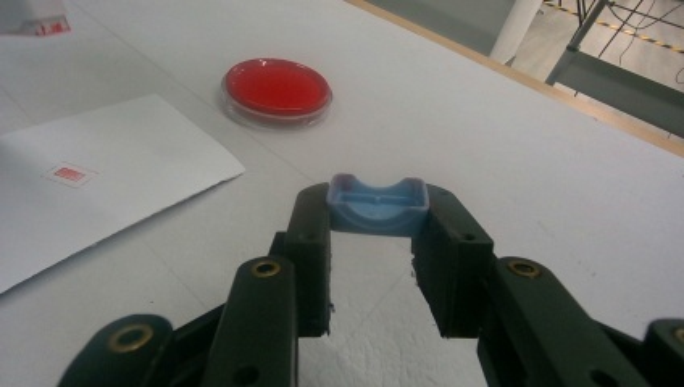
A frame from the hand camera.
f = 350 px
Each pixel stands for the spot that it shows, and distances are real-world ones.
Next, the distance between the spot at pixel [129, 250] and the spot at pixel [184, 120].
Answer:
I'd say 0.103 m.
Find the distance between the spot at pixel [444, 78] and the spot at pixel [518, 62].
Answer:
Best guess: 2.279 m.
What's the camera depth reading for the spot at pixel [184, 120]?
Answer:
It's about 0.228 m away.
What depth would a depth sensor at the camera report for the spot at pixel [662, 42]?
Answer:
Its depth is about 2.809 m.
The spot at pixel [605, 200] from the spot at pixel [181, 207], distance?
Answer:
About 0.286 m apart.
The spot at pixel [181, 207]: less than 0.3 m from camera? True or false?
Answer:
true
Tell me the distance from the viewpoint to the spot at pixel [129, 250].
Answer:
0.156 m from the camera.
